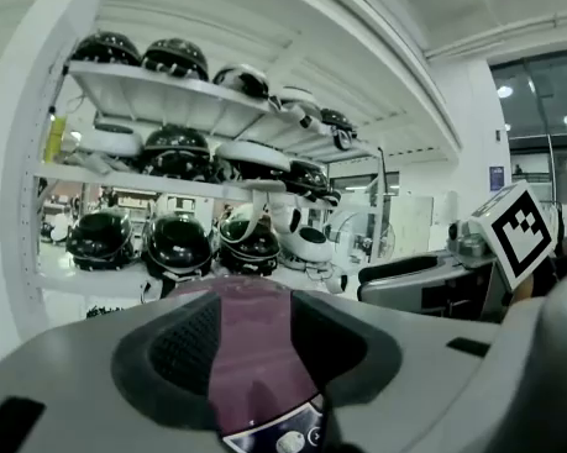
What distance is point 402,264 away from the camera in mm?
217

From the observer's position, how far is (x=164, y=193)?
0.588 metres

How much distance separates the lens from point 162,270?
688 millimetres

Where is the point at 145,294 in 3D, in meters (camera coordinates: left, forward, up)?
(0.500, 0.573, -0.271)

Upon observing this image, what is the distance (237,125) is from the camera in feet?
3.276

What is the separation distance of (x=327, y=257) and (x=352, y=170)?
4796 mm

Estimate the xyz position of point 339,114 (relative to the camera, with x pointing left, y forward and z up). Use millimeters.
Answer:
(-397, 1118, 743)

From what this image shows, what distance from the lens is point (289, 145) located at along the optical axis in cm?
135.6

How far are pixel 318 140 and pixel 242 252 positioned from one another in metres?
0.886

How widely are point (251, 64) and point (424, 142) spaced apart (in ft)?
11.361

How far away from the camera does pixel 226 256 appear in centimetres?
96.6

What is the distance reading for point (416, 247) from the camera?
11.299 feet

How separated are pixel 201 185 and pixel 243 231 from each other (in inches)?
14.48

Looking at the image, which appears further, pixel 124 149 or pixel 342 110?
pixel 342 110

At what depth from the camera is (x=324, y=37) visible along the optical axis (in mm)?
965

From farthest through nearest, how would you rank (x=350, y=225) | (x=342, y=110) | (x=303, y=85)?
(x=350, y=225), (x=342, y=110), (x=303, y=85)

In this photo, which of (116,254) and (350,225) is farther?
(350,225)

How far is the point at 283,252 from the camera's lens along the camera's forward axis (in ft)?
3.863

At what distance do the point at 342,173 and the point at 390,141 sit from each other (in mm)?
2263

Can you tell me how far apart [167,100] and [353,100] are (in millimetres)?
2380

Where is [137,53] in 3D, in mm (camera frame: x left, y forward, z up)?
(630, 459, 761)

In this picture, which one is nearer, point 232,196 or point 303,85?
point 232,196

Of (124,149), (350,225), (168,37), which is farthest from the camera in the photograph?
(350,225)
